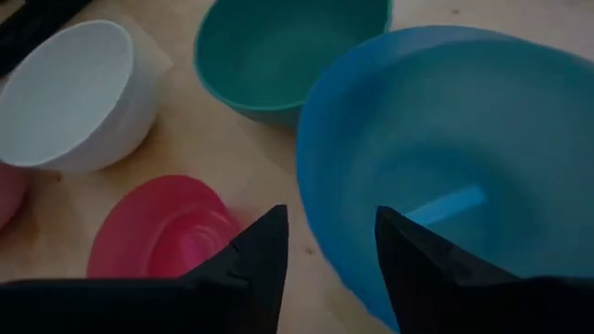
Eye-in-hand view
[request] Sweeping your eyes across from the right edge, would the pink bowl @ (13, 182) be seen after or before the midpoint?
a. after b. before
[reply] a
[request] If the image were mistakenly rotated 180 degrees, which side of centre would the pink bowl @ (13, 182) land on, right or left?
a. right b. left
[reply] a
